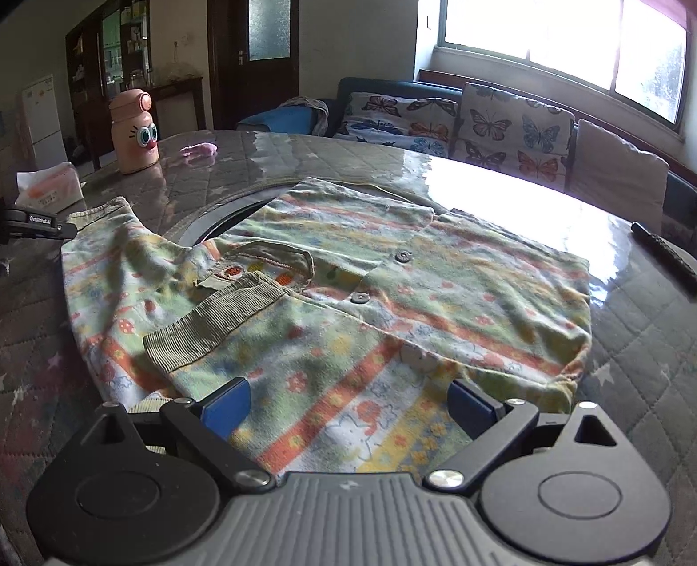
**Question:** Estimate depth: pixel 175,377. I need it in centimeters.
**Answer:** 15.4cm

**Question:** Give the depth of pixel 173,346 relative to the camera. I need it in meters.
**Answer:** 0.177m

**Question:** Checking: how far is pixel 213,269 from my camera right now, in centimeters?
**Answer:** 24.8cm

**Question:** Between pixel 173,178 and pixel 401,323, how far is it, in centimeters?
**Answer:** 41.3cm

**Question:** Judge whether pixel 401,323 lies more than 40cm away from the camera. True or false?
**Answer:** false

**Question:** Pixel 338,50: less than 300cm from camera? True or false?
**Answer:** true

